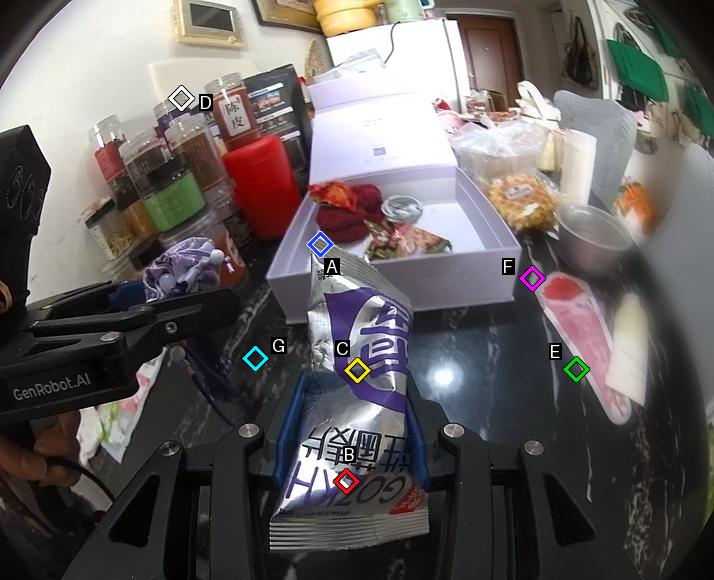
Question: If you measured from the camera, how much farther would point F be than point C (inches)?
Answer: ~5.6 inches

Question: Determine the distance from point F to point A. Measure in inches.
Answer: ~9.1 inches

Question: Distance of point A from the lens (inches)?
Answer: ~4.8 inches

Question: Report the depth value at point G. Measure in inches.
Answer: ~9.7 inches

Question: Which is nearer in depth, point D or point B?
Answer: Point B

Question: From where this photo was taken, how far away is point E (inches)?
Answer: ~6.3 inches

